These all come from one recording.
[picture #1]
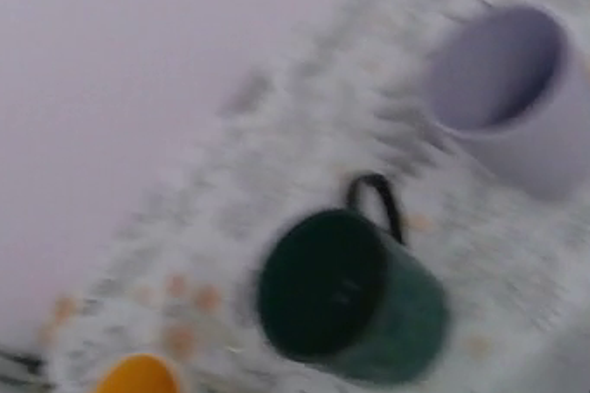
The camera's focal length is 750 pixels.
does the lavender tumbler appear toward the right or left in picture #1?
right
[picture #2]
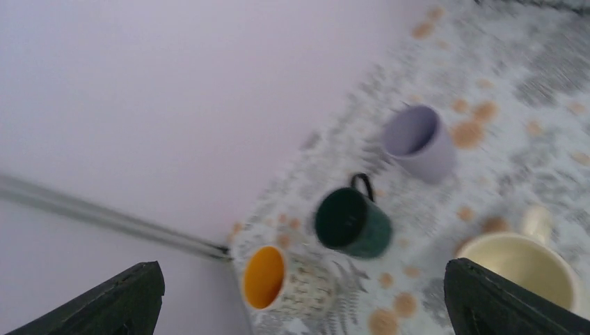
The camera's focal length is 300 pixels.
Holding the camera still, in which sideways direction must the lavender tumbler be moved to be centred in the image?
left
